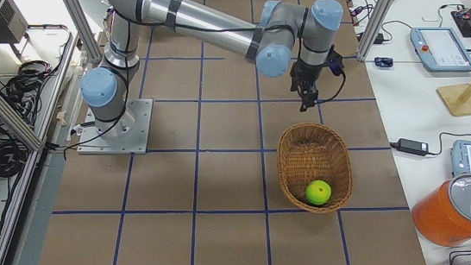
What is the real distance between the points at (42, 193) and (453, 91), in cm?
227.8
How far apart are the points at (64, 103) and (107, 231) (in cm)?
166.2
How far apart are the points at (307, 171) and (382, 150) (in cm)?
30.7
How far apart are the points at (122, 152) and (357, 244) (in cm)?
87.2
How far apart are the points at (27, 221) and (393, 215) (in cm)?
195.3
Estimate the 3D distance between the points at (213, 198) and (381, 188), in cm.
57.9
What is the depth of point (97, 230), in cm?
103.2
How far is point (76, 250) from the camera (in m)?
1.00
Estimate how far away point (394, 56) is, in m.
1.53
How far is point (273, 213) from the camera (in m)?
1.06
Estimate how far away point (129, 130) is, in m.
1.19
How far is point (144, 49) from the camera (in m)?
1.45
